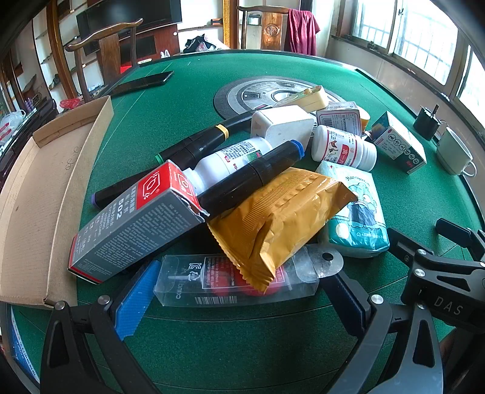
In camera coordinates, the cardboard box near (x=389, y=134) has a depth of 0.157 m.
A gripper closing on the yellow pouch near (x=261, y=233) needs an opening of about 0.040 m.
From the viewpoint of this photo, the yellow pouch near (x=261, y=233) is 0.089 m away.
